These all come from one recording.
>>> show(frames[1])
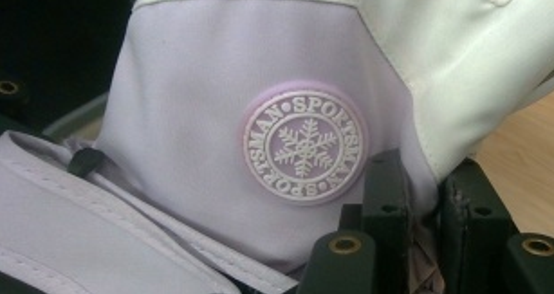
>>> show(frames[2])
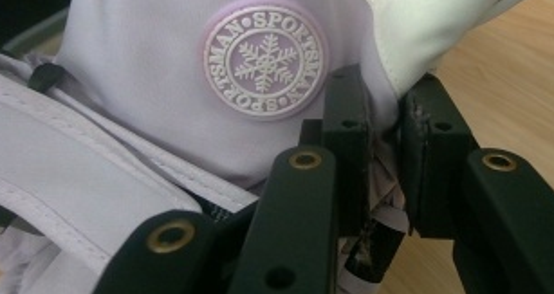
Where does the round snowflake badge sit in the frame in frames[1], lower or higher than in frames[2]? lower
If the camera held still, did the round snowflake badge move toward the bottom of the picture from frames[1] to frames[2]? no
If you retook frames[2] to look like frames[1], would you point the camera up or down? up
